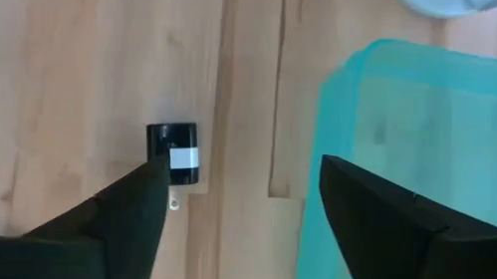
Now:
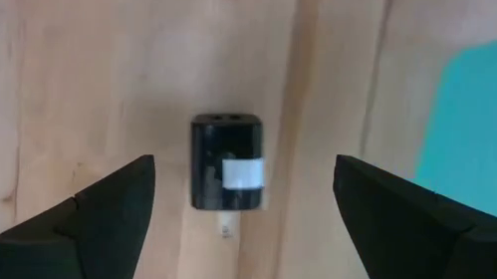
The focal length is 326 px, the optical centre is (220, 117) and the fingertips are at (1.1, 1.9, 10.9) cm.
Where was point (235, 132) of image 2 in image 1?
[178, 128]
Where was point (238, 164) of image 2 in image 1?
[180, 151]
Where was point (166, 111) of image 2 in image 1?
[129, 125]
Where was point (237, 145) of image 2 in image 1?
[179, 138]
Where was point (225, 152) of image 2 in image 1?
[170, 143]
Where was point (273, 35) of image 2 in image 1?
[204, 69]
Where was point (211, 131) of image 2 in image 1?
[160, 131]
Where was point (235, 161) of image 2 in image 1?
[178, 149]
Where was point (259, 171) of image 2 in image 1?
[196, 157]
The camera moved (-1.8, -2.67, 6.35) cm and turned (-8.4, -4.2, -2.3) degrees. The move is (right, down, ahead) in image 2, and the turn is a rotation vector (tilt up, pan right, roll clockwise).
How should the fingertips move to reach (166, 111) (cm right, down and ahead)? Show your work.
In image 1: (129, 125)
Lens distortion: small
Corrected for the turn = (129, 125) rotated by (8.4, 4.2, 2.3) degrees = (154, 74)
Disparity in y = 74 - 111 = -37 px
Pixels from centre = 74 - 117 = -43 px
Depth = (focal length · move down - pixels from centre · move ahead) / disparity = (326 · (-2.67) - (-43) · 6.35) / (-37) = (-870.42 - (-273.05)) / (-37) = -597.37 / (-37) = 16.1 cm
Right of the camera = (x - centre x) · depth / focal length = (166 - 220) · 16.1 / 326 = -2.7 cm
Down from the camera = (y - centre y) · depth / focal length = (111 - 117) · 16.1 / 326 = -0.3 cm
From the fingertips = (right, down, depth) - fingertips = (-2.7, -0.3, 16.1) - (1.1, 1.9, 10.9) = (-3.8, -2.2, 5.2) cm
Between the fingers? no
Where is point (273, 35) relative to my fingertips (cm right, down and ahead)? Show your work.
In image 1: (204, 69)
Lens distortion: small
Corrected for the turn = (204, 69) rotated by (8.4, 4.2, 2.3) degrees = (231, 19)
Disparity in x = 231 - 273 = -42 px
Pixels from centre = 231 - 220 = 11 px
Depth = (focal length · move right - pixels from centre · move ahead) / disparity = (326 · (-1.8) - 11 · 6.35) / (-42) = (-586.8 - 69.85) / (-42) = -656.65 / (-42) = 15.6 cm
Right of the camera = (x - centre x) · depth / focal length = (273 - 220) · 15.6 / 326 = 2.5 cm
Down from the camera = (y - centre y) · depth / focal length = (35 - 117) · 15.6 / 326 = -3.9 cm
From the fingertips = (right, down, depth) - fingertips = (2.5, -3.9, 15.6) - (1.1, 1.9, 10.9) = (1.4, -5.8, 4.7) cm
Between the fingers? no
